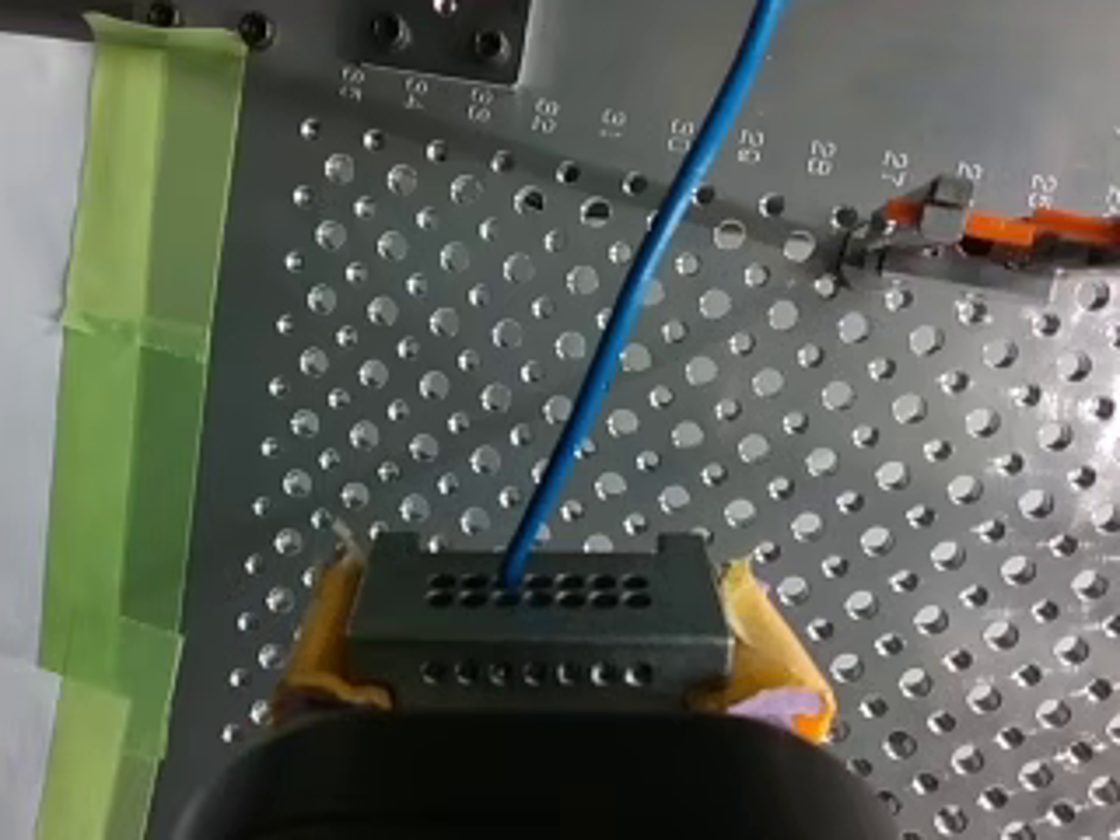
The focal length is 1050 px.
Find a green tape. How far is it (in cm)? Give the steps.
Location: (134, 351)
Edge pixels: (58, 425), (197, 437)
Apparent size = sqrt((197 - 58)**2 + (437 - 425)**2) = 140 px
True size ~ 4.9 cm
Distance from the camera = focal length * true size / apparent size = 1050 * 4.9 / 140 = 36.8 cm
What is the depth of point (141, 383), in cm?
34.5
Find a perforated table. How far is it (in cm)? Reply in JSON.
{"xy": [1002, 526], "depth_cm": 30.7}
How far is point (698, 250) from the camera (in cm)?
30.9
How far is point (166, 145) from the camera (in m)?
0.33
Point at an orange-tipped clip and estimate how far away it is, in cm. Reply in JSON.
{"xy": [1030, 232], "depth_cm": 14.6}
